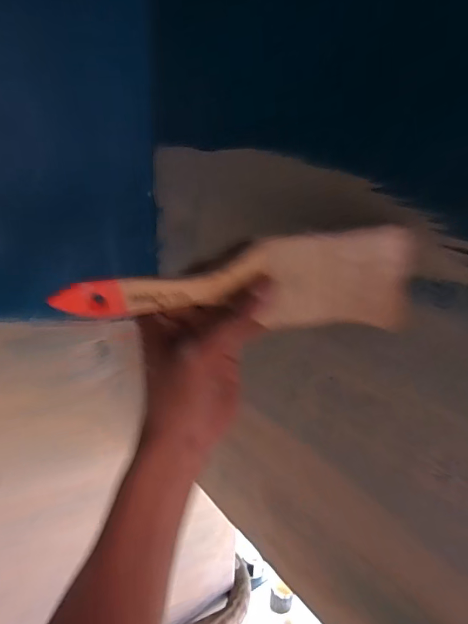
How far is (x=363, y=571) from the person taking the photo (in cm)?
32.4

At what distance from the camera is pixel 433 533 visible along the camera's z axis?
0.841 feet

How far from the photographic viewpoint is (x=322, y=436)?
32.5cm

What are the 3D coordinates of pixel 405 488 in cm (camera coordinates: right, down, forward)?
(11.3, 11.7, 26.6)

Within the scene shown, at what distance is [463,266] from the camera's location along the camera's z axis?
20.8cm

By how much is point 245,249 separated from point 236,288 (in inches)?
0.93

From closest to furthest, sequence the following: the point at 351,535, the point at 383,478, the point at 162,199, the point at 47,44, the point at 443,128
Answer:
1. the point at 443,128
2. the point at 383,478
3. the point at 351,535
4. the point at 162,199
5. the point at 47,44

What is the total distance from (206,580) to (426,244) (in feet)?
2.617

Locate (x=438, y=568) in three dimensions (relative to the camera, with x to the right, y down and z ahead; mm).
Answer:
(132, 165, 259)

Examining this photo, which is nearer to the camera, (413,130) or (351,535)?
(413,130)

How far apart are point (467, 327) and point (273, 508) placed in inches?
11.25

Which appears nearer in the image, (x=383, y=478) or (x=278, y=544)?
(x=383, y=478)

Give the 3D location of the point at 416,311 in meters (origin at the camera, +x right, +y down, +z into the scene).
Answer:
(0.107, 0.000, 0.236)

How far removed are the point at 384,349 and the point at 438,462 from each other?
73 mm

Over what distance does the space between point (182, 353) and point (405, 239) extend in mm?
141

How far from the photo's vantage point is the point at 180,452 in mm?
251

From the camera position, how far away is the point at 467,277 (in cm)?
20.7

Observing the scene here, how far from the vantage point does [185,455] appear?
9.95 inches

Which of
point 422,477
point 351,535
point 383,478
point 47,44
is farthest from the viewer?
point 47,44

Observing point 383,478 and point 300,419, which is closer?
point 383,478

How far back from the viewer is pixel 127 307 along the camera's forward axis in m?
0.246

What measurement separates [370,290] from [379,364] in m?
0.053

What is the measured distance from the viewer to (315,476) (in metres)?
0.346
